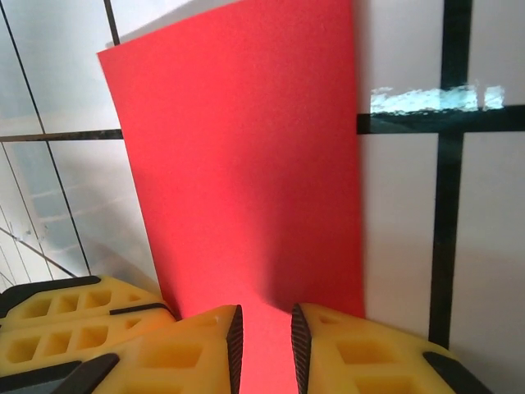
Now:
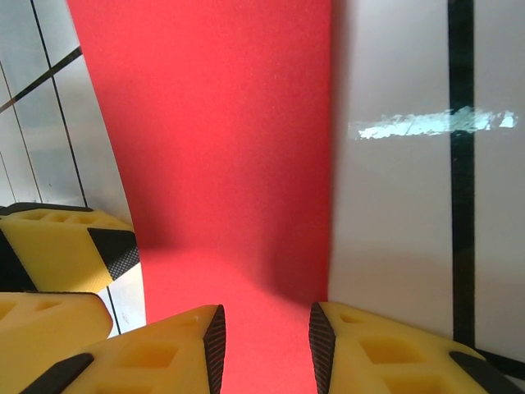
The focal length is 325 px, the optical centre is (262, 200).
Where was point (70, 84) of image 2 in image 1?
[68, 158]
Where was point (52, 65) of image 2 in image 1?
[46, 132]
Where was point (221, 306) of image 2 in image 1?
on the gripper
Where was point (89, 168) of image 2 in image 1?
[89, 233]
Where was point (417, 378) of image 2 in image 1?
on the gripper
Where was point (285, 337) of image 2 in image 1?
out of view
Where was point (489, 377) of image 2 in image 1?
on the gripper
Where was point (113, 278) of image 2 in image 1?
hidden
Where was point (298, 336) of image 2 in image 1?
out of view
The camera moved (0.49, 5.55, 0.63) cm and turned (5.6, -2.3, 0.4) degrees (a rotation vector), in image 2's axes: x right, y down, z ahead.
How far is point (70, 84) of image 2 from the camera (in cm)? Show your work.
Match in image 1: (68, 158)
Lens distortion: small
Without the rotation = (68, 158) rotated by (-5.6, 2.3, -0.4) degrees = (86, 192)
Disparity in y = 192 - 84 = 108 px
Pixels from centre = 192 - 200 = -8 px
Depth = (focal length × move down - pixels from centre × move ahead) / disparity = (325 × 5.55 - (-8) × 0.63) / 108 = (1803.75 - (-5.04)) / 108 = 1808.79 / 108 = 16.7 cm
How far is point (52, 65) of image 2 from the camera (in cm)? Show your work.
Match in image 1: (46, 132)
Lens distortion: small
Without the rotation = (46, 132) rotated by (-5.6, 2.3, -0.4) degrees = (67, 167)
Disparity in y = 167 - 65 = 102 px
Pixels from centre = 167 - 200 = -33 px
Depth = (focal length × move down - pixels from centre × move ahead) / disparity = (325 × 5.55 - (-33) × 0.63) / 102 = (1803.75 - (-20.79)) / 102 = 1824.54 / 102 = 17.9 cm
